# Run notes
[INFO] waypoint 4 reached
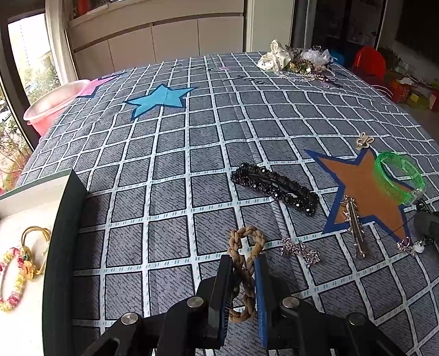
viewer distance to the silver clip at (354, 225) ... 0.149 m
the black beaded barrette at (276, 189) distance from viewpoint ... 0.179 m
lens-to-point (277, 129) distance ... 0.256 m
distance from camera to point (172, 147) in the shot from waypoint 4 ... 0.239 m
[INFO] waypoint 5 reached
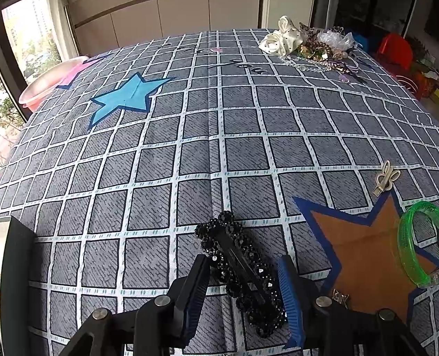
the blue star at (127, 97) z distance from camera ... 0.256 m
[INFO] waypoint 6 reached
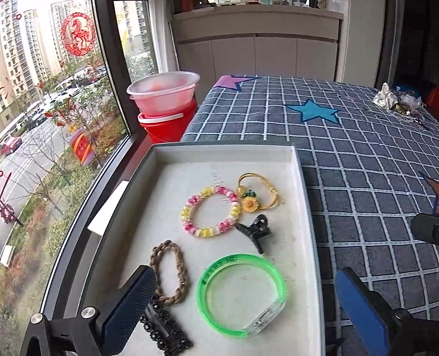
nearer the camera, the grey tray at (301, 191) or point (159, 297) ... point (159, 297)
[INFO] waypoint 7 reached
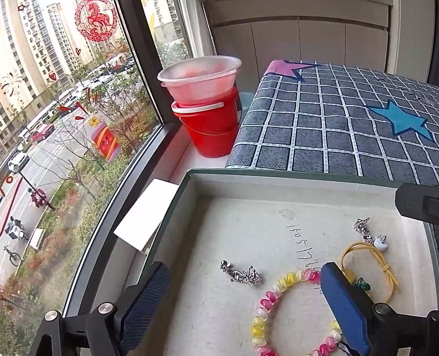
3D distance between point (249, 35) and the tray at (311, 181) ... 1.331 m
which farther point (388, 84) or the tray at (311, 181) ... point (388, 84)
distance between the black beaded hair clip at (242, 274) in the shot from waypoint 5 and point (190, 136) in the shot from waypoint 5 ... 0.132 m
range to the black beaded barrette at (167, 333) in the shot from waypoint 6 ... 0.143 m
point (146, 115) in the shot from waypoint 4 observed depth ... 0.302 m
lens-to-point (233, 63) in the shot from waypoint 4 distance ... 0.470 m
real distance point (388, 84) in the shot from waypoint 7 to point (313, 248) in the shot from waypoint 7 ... 0.460 m
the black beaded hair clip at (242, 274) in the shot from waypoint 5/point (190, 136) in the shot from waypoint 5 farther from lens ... point (190, 136) in the shot from waypoint 5
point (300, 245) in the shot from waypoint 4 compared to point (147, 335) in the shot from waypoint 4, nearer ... point (147, 335) in the shot from waypoint 4
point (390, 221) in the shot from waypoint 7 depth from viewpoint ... 0.144 m
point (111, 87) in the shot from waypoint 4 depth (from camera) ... 0.428 m
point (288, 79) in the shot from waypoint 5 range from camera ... 0.259 m
